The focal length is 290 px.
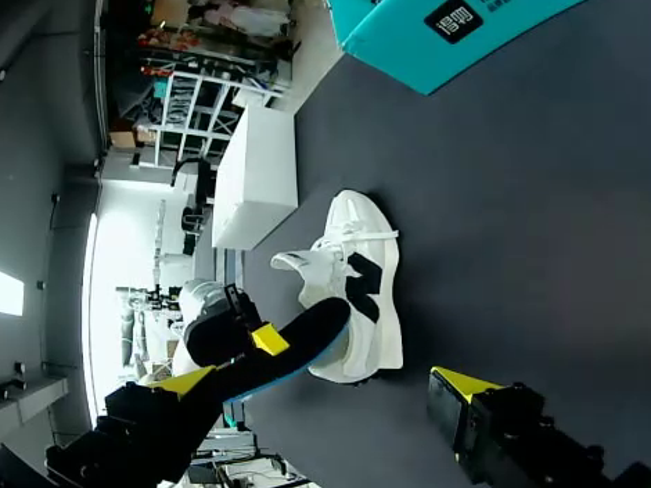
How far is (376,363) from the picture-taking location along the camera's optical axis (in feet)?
1.186

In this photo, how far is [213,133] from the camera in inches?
156.63

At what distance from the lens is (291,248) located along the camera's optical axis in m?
0.715

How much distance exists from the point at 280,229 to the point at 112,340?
4.554 metres

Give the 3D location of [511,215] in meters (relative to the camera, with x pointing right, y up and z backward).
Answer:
(0.198, 0.034, -0.264)

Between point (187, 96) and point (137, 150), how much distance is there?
6.630 ft

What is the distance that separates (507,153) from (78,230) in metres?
5.477

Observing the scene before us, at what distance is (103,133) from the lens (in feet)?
12.210

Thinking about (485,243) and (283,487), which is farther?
(283,487)

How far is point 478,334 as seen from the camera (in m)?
0.283

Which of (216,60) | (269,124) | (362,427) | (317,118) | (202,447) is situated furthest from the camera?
(216,60)

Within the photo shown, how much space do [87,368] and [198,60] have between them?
4710 mm

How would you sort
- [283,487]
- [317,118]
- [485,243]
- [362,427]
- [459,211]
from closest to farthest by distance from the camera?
1. [485,243]
2. [459,211]
3. [362,427]
4. [317,118]
5. [283,487]

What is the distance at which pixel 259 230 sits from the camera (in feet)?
2.698

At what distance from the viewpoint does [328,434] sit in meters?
0.500

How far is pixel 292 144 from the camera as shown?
75.1cm

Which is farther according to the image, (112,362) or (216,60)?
(112,362)

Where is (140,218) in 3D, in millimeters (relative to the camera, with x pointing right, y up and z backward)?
(-3111, 489, -4192)

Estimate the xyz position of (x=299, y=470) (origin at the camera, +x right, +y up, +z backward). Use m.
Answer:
(-0.068, -0.591, -0.592)

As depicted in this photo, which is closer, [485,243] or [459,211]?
[485,243]

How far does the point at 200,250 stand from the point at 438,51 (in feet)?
7.673

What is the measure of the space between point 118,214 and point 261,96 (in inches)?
121.97

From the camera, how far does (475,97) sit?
0.998 ft
